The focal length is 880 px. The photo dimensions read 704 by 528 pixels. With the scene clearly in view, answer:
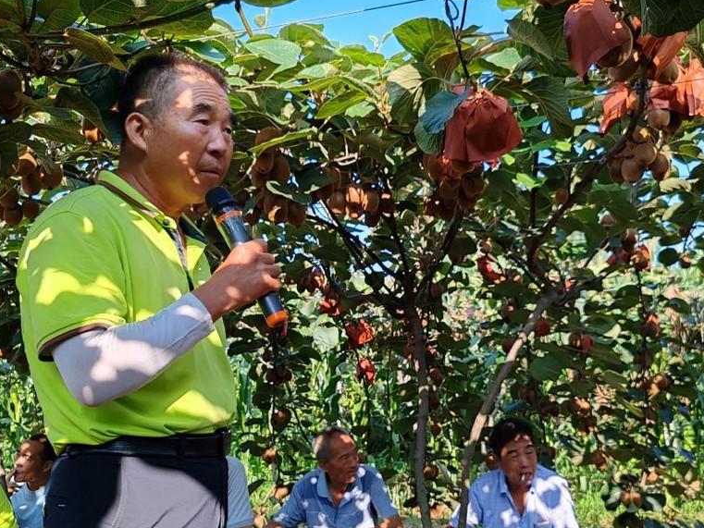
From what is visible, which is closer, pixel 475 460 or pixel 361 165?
pixel 361 165

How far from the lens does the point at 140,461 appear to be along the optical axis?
46.1 inches

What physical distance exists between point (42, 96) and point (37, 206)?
0.50 meters

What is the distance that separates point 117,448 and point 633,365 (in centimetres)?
393

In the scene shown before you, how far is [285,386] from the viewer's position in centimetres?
393

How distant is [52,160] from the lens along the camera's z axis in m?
2.03

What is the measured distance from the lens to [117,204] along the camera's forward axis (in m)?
1.27

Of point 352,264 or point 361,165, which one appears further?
point 352,264

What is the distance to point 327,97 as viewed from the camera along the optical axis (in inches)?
81.6

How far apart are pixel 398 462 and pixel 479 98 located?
13.7 ft

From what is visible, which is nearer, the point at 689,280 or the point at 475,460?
the point at 475,460

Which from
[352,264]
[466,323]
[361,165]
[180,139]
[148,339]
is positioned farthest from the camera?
[466,323]

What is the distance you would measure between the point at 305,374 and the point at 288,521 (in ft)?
2.14

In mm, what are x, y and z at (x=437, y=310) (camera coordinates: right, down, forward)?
(323, 176, 3341)

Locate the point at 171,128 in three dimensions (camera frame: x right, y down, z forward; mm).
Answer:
(-268, -201, 1328)

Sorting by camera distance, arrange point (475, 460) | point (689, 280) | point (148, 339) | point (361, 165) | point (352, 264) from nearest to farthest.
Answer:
point (148, 339) < point (361, 165) < point (352, 264) < point (475, 460) < point (689, 280)

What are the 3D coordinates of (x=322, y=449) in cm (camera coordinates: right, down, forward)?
(-12, 76, 357)

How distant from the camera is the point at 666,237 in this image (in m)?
2.97

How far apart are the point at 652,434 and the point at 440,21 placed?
8.77 ft

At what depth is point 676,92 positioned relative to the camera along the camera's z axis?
4.41 feet

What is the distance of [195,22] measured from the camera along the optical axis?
1.40m

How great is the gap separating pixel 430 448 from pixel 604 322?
1884 mm

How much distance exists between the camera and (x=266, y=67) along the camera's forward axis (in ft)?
6.53
